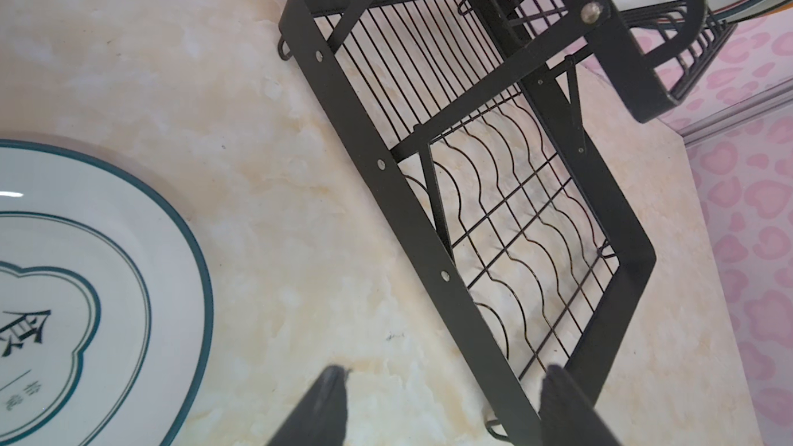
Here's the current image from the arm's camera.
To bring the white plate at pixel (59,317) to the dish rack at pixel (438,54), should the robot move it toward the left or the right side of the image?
right
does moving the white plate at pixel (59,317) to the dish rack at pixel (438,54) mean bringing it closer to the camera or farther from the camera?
farther
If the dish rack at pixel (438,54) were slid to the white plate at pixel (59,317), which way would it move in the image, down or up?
down
